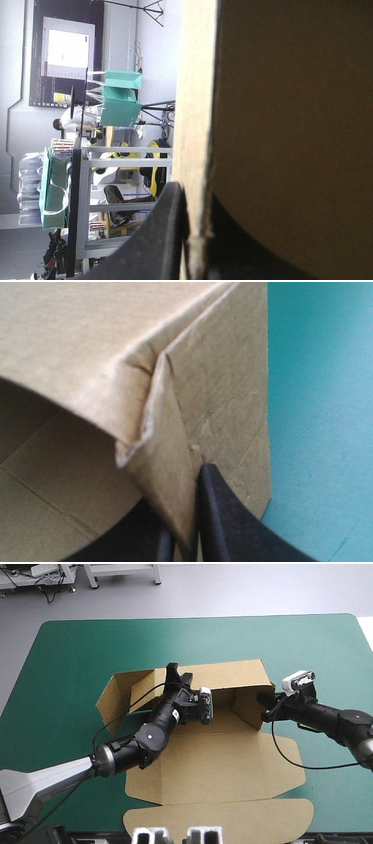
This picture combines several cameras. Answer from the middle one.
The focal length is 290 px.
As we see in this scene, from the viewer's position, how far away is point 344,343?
0.30 meters

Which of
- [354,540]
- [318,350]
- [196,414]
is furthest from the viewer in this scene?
[318,350]

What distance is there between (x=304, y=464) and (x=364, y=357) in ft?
0.44

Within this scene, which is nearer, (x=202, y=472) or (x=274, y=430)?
(x=202, y=472)

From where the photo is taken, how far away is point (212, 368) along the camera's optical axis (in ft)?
0.32

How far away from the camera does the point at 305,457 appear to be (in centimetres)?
23.9

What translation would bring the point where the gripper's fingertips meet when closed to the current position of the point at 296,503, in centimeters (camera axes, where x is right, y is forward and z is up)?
(8.2, 9.6, -4.0)

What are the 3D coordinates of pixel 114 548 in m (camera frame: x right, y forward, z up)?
(-0.016, 0.063, -0.030)

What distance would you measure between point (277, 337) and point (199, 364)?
0.28 metres

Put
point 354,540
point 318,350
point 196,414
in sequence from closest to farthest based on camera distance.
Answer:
point 196,414
point 354,540
point 318,350

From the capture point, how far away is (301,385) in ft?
0.94

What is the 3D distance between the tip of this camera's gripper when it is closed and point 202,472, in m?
0.02

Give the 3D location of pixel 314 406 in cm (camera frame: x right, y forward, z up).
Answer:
(11.9, 26.7, 0.2)

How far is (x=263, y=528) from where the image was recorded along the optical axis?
0.244ft

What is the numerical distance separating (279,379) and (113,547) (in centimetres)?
26.7

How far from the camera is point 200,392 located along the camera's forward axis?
9.4cm

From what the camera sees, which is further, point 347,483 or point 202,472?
point 347,483

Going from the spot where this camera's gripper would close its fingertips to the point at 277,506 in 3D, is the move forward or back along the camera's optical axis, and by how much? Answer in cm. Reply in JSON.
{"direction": "forward", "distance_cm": 9.8}

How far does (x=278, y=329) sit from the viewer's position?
348 millimetres

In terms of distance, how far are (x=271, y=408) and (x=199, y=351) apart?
208 mm

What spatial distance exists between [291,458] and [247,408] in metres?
0.13

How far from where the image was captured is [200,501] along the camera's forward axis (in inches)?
3.95

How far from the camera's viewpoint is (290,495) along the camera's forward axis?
0.731 feet

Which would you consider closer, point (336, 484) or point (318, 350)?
point (336, 484)

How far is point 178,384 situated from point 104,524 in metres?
0.17

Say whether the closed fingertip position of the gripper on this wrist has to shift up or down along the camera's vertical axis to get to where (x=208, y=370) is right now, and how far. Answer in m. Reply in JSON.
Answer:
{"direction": "up", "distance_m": 0.045}

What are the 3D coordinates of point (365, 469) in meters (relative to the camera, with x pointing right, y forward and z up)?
(0.136, 0.221, -0.046)
